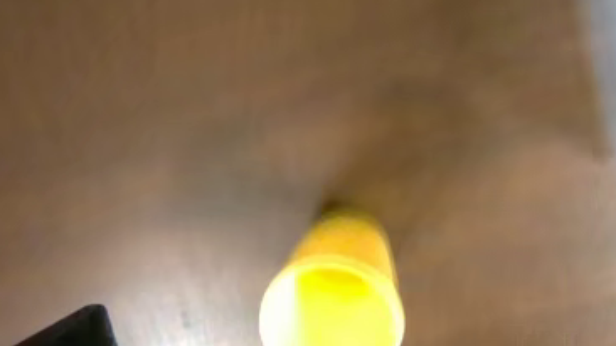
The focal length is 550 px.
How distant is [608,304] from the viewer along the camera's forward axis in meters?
0.35

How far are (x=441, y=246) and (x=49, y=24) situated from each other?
11.15 inches

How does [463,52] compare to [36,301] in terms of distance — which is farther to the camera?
[36,301]

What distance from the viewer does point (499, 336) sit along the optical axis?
37.5 centimetres

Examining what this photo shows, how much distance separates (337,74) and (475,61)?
0.08 meters

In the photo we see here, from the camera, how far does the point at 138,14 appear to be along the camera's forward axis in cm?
33.8

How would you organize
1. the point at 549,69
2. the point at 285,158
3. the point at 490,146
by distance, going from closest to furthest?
the point at 549,69 < the point at 490,146 < the point at 285,158

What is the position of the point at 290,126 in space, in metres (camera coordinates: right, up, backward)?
(-0.010, 0.029, -0.346)

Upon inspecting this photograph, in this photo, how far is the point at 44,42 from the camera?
35.6 centimetres

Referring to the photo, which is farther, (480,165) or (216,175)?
(216,175)

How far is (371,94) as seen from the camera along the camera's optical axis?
329 millimetres

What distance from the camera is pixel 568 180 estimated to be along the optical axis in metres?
0.33

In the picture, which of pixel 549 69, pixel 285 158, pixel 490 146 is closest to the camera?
pixel 549 69

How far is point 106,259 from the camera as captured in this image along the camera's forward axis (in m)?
0.41

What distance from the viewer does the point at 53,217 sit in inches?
15.81

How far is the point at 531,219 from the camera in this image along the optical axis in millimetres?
339

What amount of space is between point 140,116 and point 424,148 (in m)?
0.18

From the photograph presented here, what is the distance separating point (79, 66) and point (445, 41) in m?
0.23

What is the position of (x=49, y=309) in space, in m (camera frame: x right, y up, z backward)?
(-0.187, -0.099, -0.432)

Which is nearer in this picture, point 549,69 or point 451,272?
point 549,69

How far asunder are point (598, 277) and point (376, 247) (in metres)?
0.16

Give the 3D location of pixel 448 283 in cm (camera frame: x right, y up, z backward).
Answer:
(9.6, -7.5, -36.6)

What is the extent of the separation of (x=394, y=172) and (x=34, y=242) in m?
0.26
